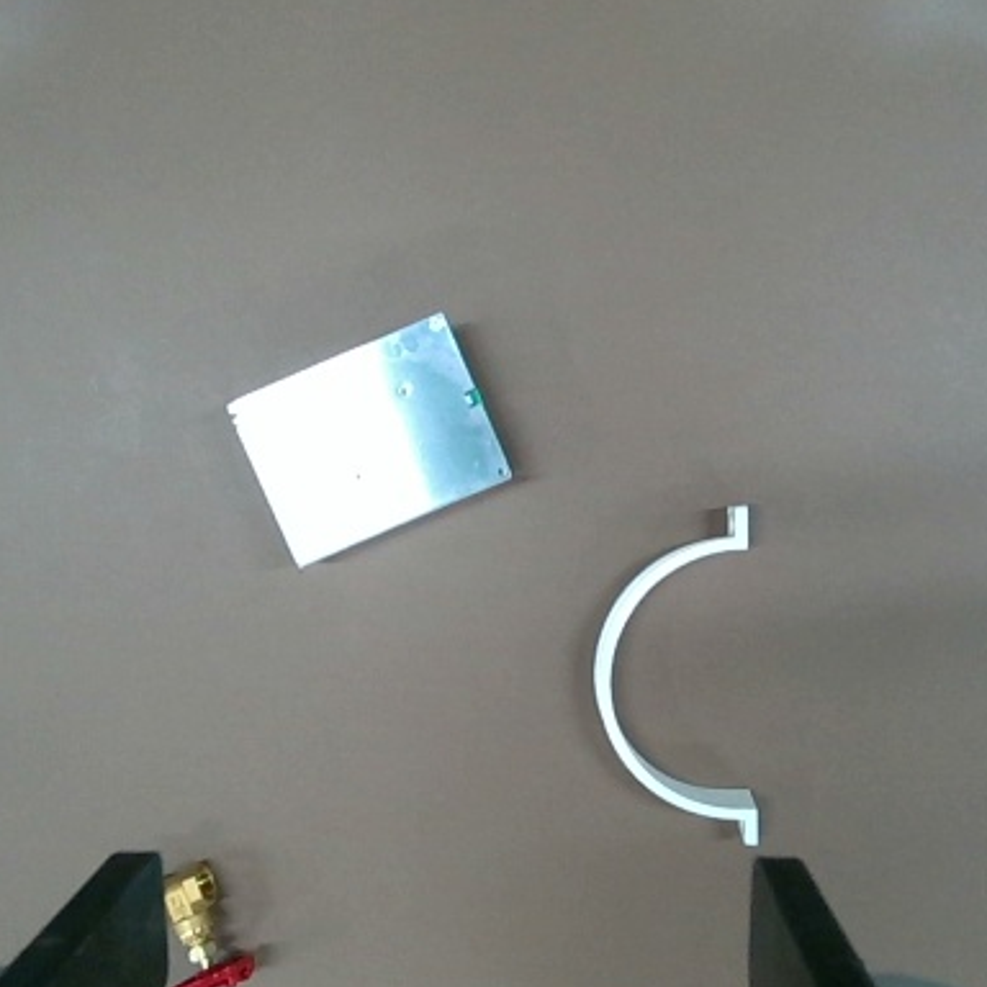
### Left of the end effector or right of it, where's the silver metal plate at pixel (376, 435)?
left

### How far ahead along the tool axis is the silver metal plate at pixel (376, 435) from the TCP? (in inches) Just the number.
15.5

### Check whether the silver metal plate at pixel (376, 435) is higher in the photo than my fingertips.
yes

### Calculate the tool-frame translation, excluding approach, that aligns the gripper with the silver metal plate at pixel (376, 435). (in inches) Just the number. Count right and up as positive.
(-2.7, 3.3)

